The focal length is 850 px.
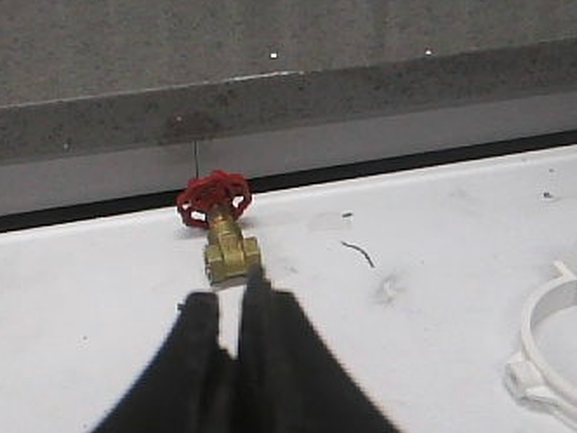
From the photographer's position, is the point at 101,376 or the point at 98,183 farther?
the point at 98,183

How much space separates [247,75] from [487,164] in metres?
0.207

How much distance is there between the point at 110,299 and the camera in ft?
1.740

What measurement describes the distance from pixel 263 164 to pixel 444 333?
0.633 feet

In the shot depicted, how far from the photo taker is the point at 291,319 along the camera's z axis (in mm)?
113

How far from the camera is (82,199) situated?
0.602 metres

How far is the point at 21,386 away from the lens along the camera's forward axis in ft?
1.538

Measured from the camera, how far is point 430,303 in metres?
0.529

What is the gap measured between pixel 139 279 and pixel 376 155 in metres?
0.211

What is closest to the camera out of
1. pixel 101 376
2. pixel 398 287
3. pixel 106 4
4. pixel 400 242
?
pixel 101 376

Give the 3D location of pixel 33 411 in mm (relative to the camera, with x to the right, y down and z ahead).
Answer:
(-135, 103, 455)

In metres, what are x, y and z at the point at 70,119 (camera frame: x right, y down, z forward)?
(-0.145, -0.065, 0.559)

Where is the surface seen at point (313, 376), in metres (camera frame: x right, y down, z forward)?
(0.003, 0.018, 0.098)

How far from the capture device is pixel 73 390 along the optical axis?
1.532ft

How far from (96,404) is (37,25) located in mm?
337

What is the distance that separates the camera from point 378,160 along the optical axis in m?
0.654

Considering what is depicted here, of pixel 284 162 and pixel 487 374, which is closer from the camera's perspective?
pixel 487 374

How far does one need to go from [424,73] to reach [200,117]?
0.164 metres

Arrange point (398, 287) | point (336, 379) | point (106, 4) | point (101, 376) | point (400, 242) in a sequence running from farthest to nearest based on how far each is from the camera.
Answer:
point (106, 4)
point (400, 242)
point (398, 287)
point (101, 376)
point (336, 379)

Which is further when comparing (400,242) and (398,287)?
(400,242)

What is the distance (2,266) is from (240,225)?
16.2 cm

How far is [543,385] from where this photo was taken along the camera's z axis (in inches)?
18.05

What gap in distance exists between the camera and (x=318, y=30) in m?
0.645
